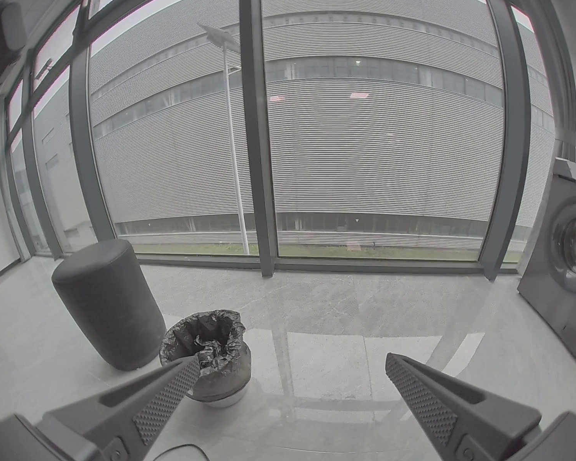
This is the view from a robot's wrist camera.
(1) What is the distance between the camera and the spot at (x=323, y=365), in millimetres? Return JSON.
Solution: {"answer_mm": 603}
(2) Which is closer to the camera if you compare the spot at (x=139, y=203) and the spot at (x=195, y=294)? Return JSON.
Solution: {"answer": "spot at (x=195, y=294)"}
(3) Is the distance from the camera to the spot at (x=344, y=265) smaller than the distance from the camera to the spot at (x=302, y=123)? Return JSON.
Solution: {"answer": false}
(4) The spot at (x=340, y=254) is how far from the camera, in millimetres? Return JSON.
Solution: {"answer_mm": 1200}
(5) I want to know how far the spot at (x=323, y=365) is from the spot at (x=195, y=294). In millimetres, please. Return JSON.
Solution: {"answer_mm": 795}
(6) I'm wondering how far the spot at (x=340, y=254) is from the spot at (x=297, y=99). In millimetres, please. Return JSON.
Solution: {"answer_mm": 894}
